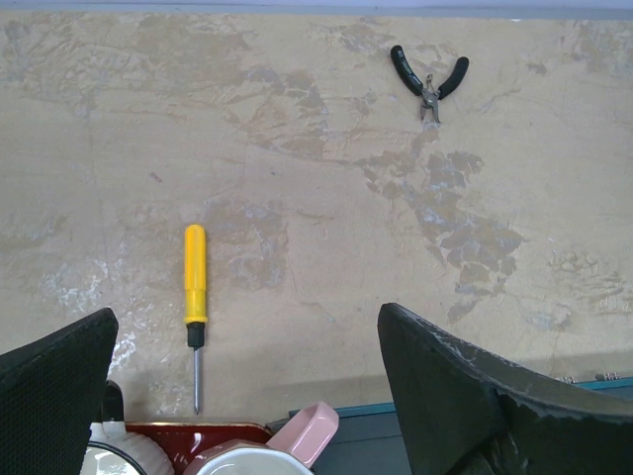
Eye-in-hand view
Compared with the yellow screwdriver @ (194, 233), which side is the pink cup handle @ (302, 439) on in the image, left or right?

right

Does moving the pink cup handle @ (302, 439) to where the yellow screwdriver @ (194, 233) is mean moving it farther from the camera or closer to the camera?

farther

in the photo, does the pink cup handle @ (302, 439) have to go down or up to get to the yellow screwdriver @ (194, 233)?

up

